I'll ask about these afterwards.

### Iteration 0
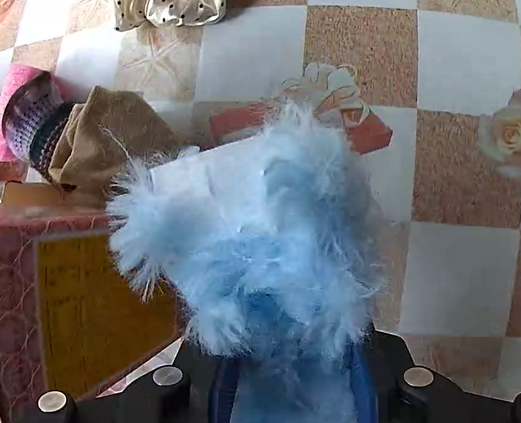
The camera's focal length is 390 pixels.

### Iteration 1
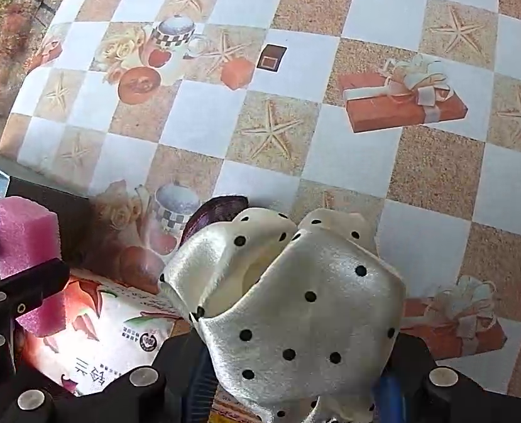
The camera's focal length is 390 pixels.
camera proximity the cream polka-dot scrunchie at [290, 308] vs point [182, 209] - the cream polka-dot scrunchie at [290, 308]
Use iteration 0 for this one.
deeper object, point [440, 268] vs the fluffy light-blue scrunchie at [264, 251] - point [440, 268]
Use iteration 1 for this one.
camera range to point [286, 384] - 80 mm
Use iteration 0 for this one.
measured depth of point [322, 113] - 210 mm
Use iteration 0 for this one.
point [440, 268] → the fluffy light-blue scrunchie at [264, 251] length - 148 mm
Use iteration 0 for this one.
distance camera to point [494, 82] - 183 mm
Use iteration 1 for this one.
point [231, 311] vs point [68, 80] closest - point [231, 311]
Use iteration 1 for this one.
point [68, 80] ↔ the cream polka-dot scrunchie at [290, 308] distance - 410 mm
